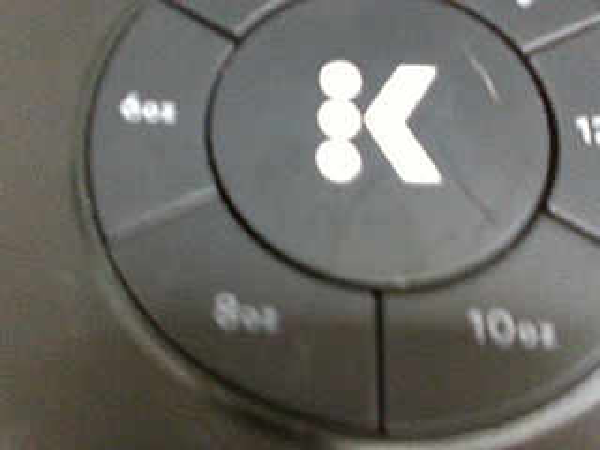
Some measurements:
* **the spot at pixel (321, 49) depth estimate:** 7.2 cm
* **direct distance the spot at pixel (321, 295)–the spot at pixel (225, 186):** 1.6 cm
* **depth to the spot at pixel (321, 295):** 6.0 cm
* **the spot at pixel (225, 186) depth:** 6.5 cm
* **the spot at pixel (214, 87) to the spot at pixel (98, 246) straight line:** 2.3 cm
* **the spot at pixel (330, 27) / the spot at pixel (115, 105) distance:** 2.8 cm
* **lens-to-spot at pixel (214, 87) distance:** 6.9 cm
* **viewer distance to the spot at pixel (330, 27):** 7.3 cm
